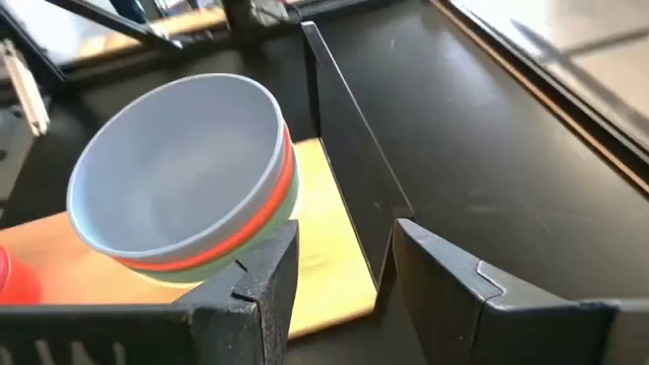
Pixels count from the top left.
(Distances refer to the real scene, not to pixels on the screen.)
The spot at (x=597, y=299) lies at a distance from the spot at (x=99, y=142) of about 41.4 centimetres.
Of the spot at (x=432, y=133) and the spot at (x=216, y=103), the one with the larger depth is the spot at (x=432, y=133).
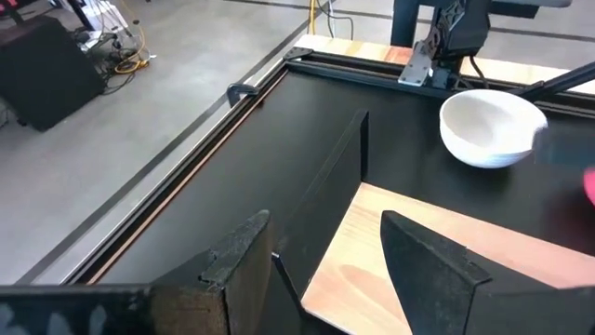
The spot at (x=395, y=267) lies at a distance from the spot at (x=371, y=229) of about 31.7 centimetres.
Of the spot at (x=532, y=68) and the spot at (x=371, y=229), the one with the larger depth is the spot at (x=532, y=68).
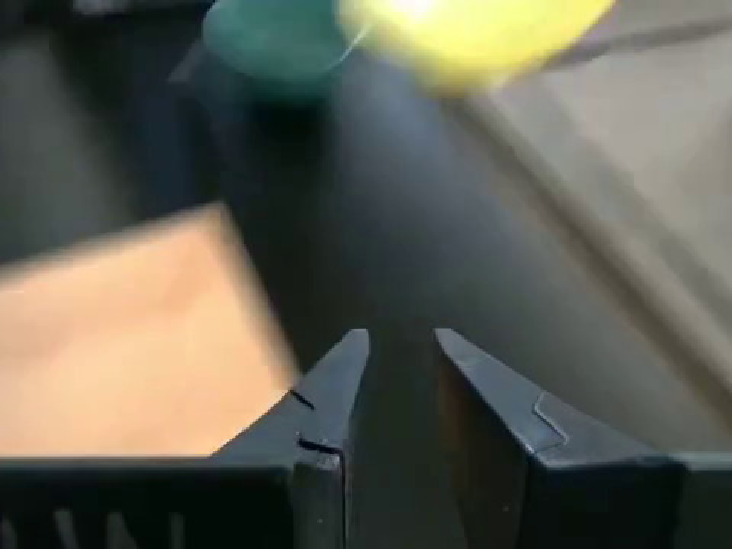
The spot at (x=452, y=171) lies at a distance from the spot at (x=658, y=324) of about 23.5 centimetres.
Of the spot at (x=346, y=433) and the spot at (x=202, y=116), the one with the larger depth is the spot at (x=202, y=116).
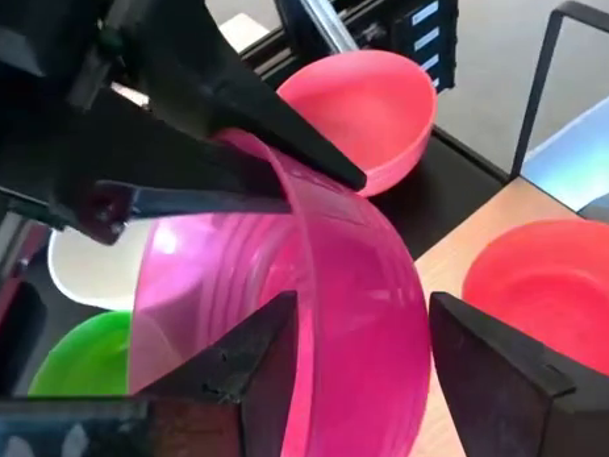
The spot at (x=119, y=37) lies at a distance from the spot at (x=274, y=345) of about 8.6 centimetres.
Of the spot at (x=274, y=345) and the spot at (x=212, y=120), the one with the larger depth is the spot at (x=212, y=120).
